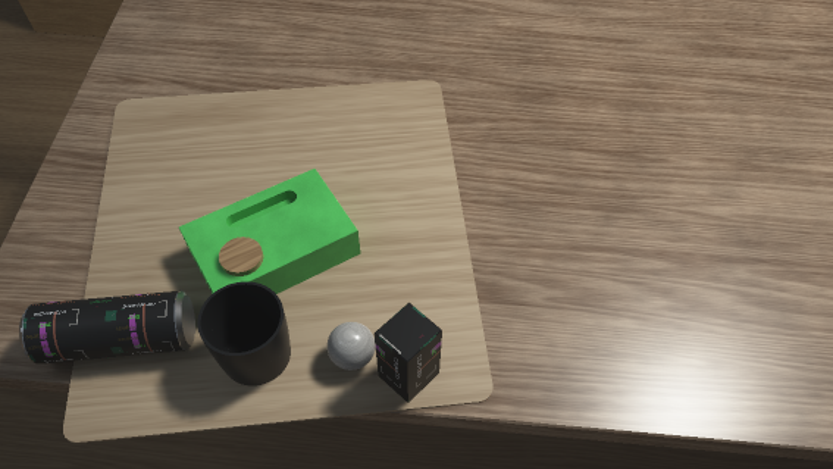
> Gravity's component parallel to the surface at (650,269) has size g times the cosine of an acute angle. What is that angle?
90 deg
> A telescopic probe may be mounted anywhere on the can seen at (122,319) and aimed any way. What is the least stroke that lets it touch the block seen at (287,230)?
2 cm
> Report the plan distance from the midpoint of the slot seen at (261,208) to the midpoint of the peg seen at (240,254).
6 cm
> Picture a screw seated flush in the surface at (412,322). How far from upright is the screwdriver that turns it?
0 deg
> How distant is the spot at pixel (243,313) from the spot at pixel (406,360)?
18 cm
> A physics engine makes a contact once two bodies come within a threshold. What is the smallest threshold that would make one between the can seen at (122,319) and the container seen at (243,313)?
2 cm
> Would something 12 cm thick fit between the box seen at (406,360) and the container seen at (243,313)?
No
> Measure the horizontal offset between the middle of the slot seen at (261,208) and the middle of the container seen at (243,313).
14 cm
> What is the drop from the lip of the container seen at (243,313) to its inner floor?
7 cm
